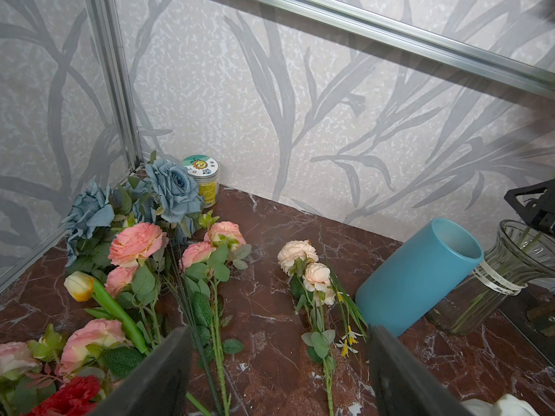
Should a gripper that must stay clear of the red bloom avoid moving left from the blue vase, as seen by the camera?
Yes
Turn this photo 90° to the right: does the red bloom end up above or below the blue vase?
Above
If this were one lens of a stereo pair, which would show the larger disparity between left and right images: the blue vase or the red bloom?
The red bloom
